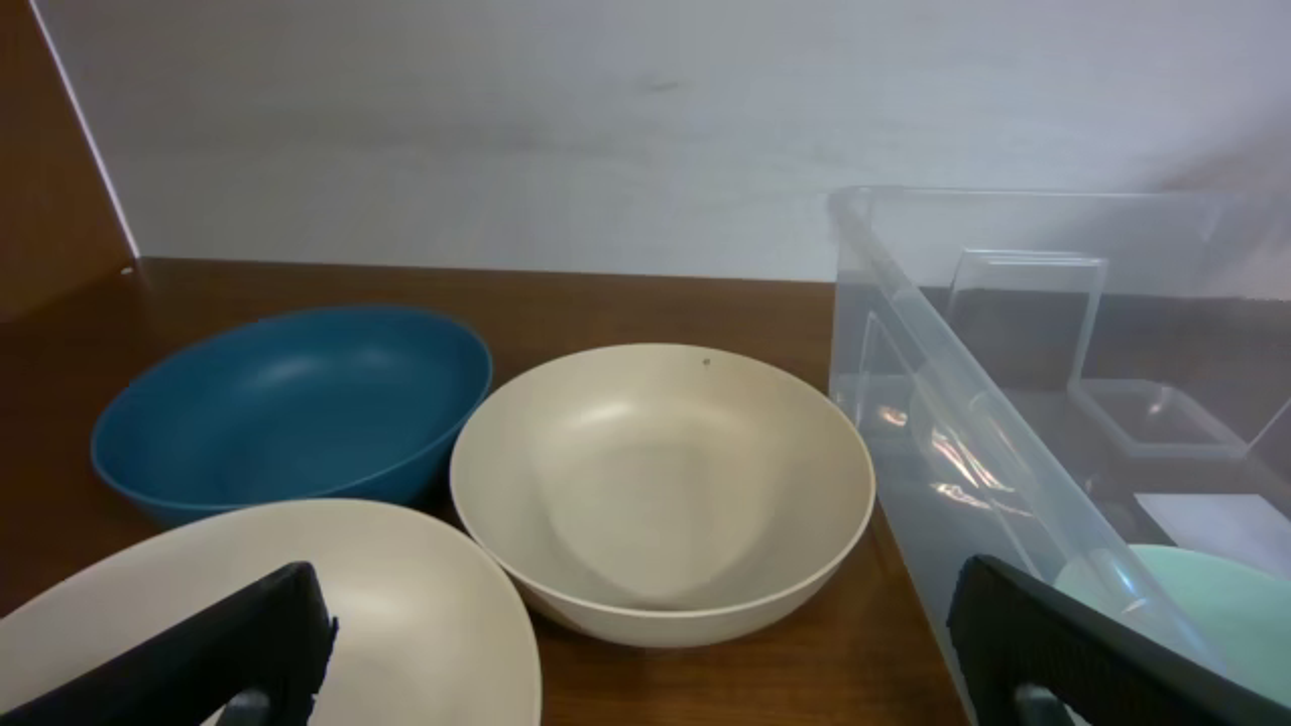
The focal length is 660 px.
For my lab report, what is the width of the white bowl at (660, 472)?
About 187 millimeters, judging by the image.
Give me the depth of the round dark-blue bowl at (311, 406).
The round dark-blue bowl at (311, 406) sits about 430 millimeters away.
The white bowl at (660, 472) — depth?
Its depth is about 378 millimeters.
